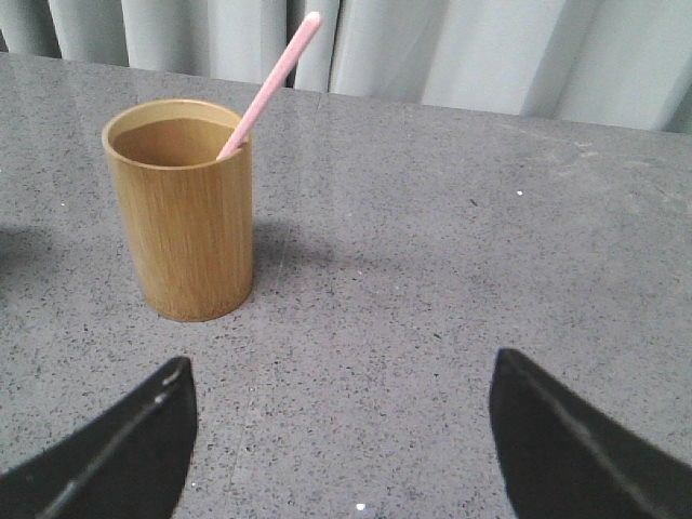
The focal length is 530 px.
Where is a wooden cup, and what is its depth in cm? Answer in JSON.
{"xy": [184, 199], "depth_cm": 29.6}
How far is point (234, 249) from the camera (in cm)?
34.2
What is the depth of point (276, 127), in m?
0.575
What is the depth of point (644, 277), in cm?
45.3
